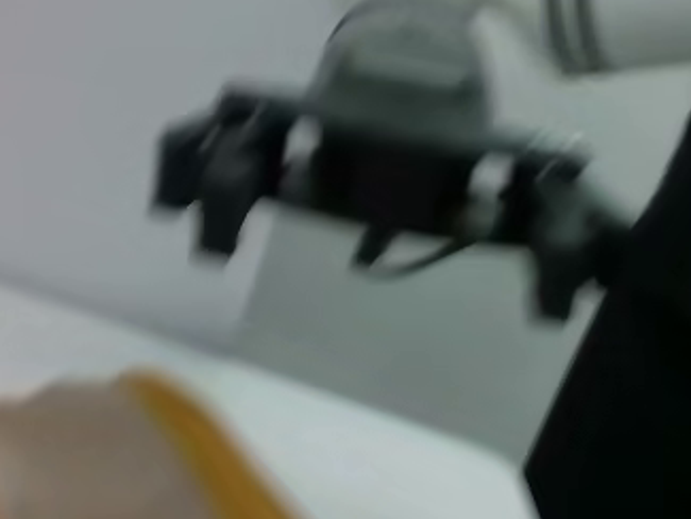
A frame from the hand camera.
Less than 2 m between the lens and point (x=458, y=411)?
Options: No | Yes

Yes

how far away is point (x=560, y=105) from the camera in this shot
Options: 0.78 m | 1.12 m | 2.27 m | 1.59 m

1.59 m

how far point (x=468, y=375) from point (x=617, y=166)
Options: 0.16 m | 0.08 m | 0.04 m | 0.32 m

0.32 m

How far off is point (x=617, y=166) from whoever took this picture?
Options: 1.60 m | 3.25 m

1.60 m

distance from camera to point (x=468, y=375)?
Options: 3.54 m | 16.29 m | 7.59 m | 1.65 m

1.65 m

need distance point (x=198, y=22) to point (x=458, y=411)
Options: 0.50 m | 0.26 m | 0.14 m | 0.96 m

0.96 m

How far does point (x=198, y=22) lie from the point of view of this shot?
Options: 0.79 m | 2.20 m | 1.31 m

0.79 m

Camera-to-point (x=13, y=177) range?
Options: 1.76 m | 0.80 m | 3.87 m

0.80 m

